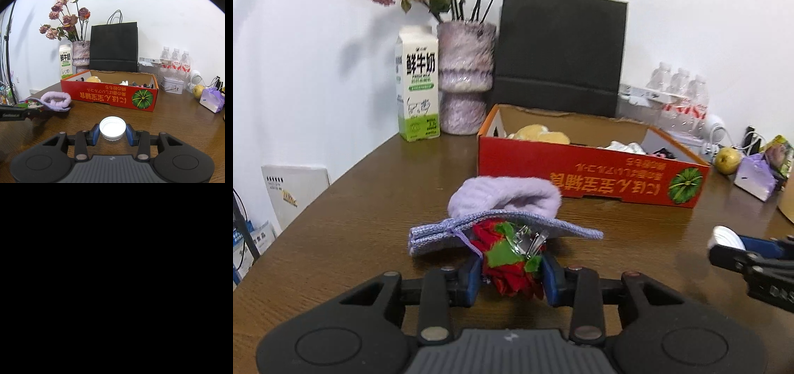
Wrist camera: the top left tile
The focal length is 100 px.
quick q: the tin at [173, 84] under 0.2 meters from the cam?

no

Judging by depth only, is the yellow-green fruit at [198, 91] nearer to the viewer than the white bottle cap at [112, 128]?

no

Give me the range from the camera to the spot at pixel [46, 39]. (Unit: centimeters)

67.1 centimeters.

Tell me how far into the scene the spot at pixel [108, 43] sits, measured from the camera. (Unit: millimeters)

Somewhere near 469 millimeters.

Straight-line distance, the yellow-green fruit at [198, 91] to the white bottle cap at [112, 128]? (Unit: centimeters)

Best guess: 45.9 centimeters.

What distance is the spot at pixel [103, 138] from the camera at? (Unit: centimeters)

I'd say 19.8 centimeters.

